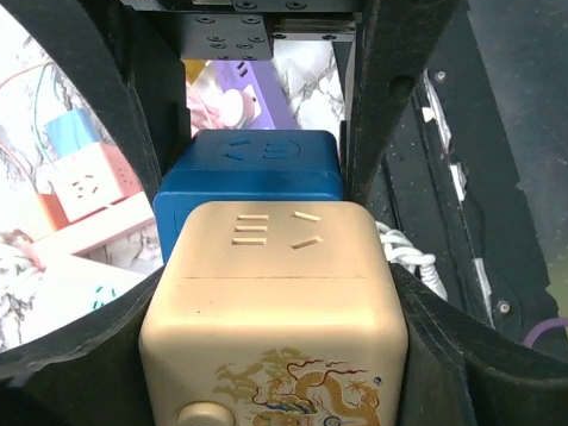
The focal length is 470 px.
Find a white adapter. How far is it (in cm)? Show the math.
Position in the image: (274, 336)
Edge pixels: (141, 346), (406, 346)
Apparent size = 406 - 141 = 265 px
Actual size ≈ 5.4 cm
Depth = focal length · actual size / apparent size = 470 · 5.4 / 265 = 9.6 cm
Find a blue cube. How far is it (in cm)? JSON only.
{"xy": [226, 163], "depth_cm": 15.9}
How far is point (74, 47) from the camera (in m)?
0.12
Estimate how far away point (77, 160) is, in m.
0.44
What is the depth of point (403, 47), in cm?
12.1
